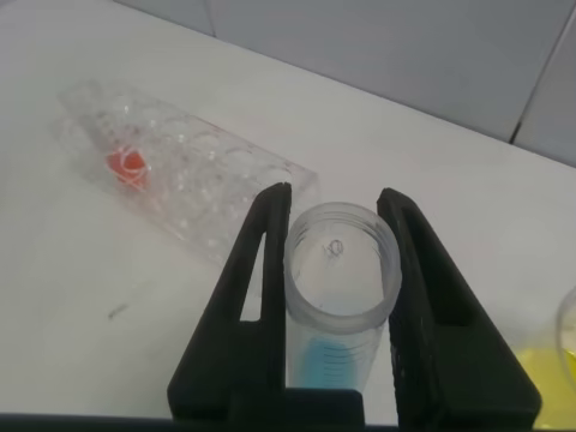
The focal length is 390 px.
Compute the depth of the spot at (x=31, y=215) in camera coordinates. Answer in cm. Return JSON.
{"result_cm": 39.7}
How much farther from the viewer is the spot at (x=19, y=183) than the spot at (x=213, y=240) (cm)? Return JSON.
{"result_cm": 7.8}
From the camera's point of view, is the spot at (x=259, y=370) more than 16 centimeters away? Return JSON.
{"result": false}
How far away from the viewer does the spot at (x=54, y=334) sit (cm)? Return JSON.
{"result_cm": 31.8}
